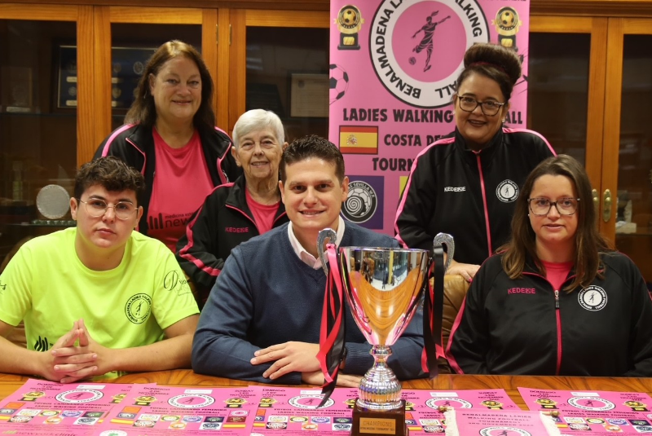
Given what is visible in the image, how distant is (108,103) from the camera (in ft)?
11.0

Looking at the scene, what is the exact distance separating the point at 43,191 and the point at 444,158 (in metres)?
2.16

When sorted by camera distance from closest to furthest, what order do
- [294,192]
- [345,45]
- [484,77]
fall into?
[294,192]
[484,77]
[345,45]

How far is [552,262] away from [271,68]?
1.98 m

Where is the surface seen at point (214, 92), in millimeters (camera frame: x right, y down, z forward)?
(-524, -591, 3078)

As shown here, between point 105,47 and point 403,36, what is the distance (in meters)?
1.49

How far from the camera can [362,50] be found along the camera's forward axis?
312cm

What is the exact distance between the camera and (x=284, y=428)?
1175 millimetres

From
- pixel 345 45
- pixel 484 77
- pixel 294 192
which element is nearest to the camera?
pixel 294 192

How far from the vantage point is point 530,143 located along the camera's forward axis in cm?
258

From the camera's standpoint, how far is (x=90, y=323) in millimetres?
1824

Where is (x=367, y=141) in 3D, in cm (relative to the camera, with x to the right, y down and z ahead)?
(20, -37, 315)

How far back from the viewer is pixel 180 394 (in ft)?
4.46

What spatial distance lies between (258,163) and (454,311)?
981 millimetres

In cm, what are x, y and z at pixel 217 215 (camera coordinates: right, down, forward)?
(-44, -1, 262)

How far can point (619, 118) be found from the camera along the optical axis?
3365 millimetres

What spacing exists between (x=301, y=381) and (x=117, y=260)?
2.44ft

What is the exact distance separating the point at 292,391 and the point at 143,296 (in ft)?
2.18

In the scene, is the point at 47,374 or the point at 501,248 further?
the point at 501,248

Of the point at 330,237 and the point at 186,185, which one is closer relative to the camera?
the point at 330,237

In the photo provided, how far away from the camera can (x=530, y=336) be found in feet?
6.11

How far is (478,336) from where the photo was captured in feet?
6.34
